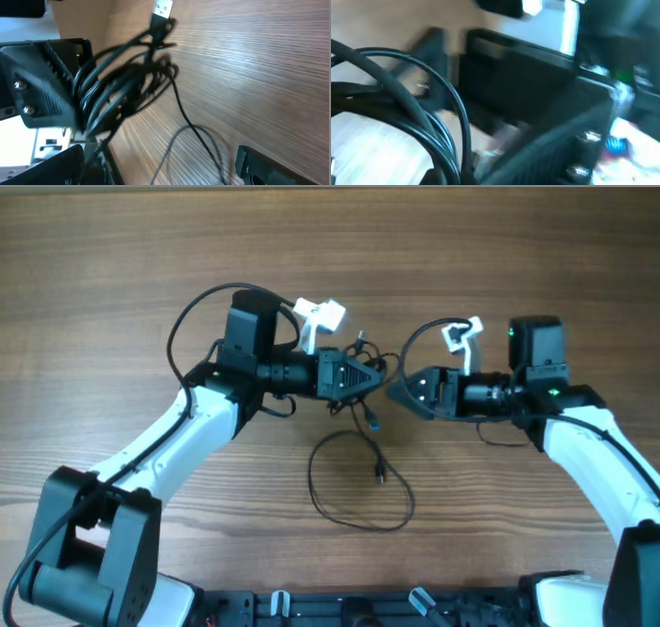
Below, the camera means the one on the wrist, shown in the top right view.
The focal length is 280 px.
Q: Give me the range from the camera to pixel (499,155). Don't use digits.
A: One hundred twenty-three millimetres.
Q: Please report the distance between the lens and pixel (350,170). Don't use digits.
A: Two hundred sixty-five millimetres.
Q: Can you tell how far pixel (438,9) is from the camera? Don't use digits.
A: Five hundred nineteen millimetres.
